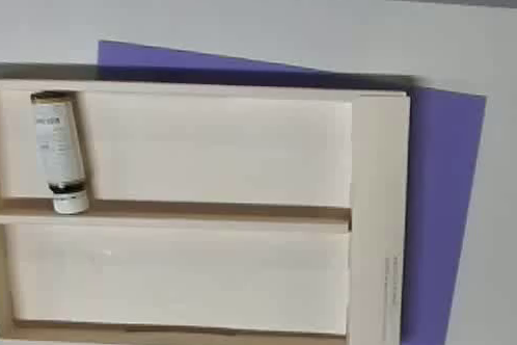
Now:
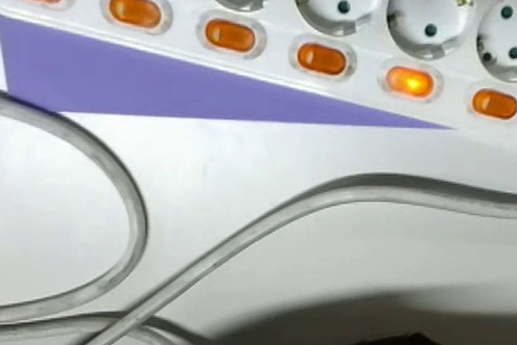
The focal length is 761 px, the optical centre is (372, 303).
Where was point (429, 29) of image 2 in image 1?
out of view
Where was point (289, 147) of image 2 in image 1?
out of view
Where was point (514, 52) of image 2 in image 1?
out of view
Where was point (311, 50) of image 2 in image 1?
out of view
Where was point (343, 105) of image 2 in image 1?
out of view
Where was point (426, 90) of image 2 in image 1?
out of view
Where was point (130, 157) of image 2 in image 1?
out of view
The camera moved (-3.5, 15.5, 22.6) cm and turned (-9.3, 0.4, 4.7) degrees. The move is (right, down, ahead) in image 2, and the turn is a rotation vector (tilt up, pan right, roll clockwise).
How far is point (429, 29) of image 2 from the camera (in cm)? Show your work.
In image 1: out of view, so can't triangulate
Estimated depth: about 35.9 cm
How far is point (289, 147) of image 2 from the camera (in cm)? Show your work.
In image 1: out of view, so can't triangulate
Estimated depth: about 40.3 cm
